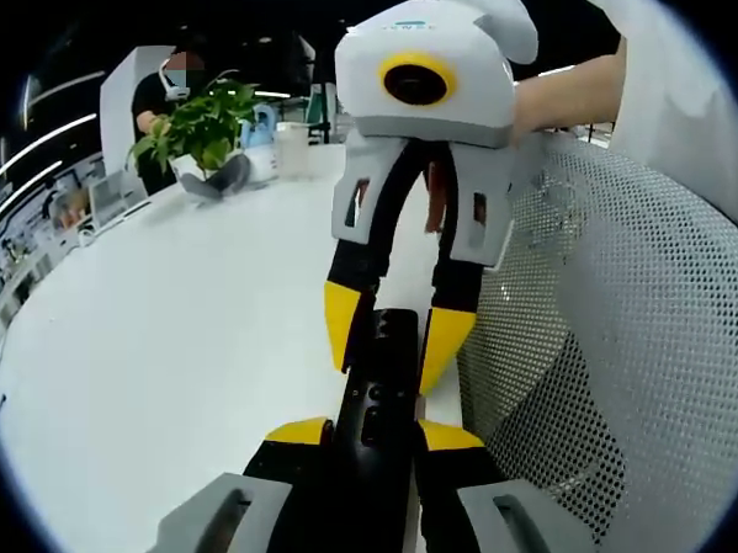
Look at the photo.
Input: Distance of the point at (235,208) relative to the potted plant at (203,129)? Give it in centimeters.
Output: 25.5
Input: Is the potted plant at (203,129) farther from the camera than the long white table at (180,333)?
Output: Yes
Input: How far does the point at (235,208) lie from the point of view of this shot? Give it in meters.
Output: 0.434
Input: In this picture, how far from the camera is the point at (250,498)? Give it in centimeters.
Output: 4.5
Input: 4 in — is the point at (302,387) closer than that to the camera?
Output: No
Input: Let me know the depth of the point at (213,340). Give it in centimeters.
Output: 17.1
